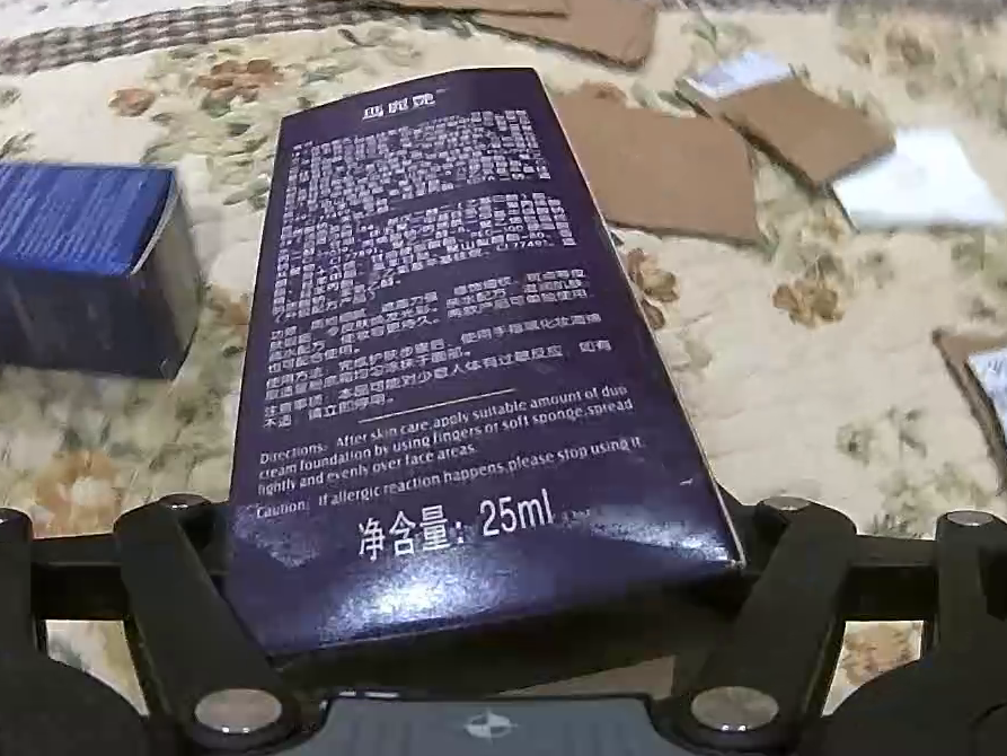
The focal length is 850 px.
Imagine the robot picked up the blue box at (46,266) and placed it at the dark purple box at (466,439). Would it have moved the object closer to the camera or farther from the camera?
Answer:
Closer
Horizontally in the photo, is the path from the blue box at (46,266) to the dark purple box at (466,439) to the right or to the left?
Answer:
Right
Is the dark purple box at (466,439) under 3.9 centimeters across?
Answer:
No
